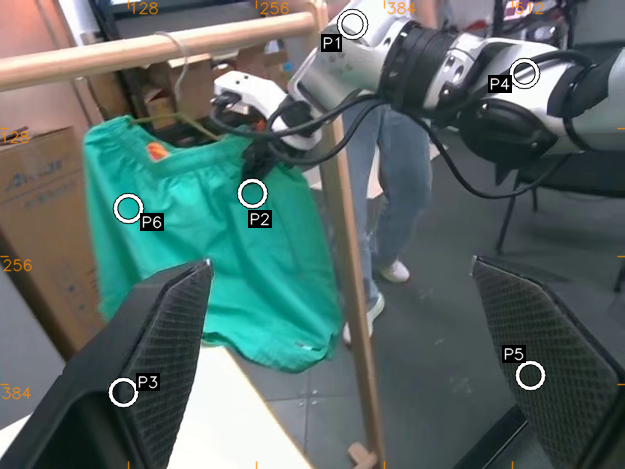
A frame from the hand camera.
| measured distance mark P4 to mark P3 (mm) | 320 |
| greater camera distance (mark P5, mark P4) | mark P4 |
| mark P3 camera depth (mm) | 59 |
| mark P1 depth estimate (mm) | 312 |
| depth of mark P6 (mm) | 427 |
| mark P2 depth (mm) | 461 |
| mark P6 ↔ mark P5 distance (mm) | 432 |
